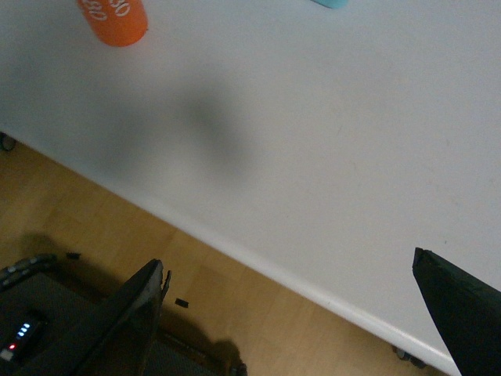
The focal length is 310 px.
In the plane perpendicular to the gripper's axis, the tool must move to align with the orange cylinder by 10.6 cm left and 6.4 cm up.
